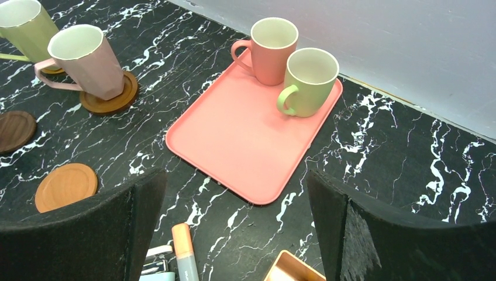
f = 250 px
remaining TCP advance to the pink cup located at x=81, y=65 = 261 mm.
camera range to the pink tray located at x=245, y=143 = 442 mm.
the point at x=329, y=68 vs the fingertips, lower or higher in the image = Higher.
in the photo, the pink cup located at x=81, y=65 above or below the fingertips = Above.
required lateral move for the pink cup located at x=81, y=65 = Left.
